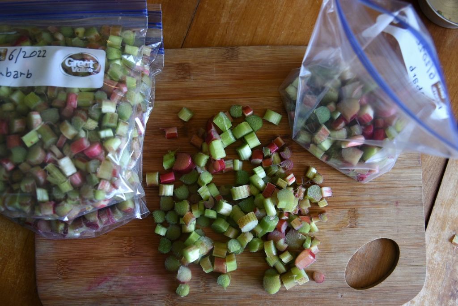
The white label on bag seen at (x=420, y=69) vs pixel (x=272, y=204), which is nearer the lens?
the white label on bag seen at (x=420, y=69)
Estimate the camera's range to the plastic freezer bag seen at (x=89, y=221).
50.1 cm
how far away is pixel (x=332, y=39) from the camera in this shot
47.4 cm
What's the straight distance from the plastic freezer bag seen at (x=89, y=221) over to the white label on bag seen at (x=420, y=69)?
35.7 cm
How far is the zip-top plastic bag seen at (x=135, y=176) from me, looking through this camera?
51.1 cm
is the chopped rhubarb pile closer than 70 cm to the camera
yes
